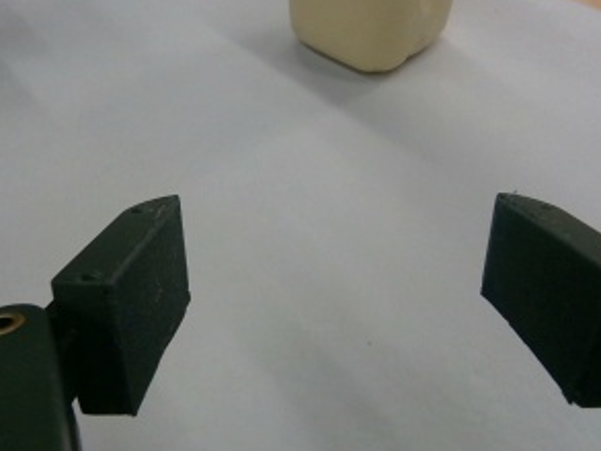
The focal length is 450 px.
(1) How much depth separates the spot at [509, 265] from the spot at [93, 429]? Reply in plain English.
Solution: By about 0.059 m.
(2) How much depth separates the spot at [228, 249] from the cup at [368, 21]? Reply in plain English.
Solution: By about 0.043 m.
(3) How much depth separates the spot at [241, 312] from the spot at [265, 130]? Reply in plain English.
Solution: By about 0.068 m.
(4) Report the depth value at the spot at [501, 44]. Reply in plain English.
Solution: Roughly 0.298 m.
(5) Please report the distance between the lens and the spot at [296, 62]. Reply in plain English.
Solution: Roughly 0.288 m from the viewpoint.
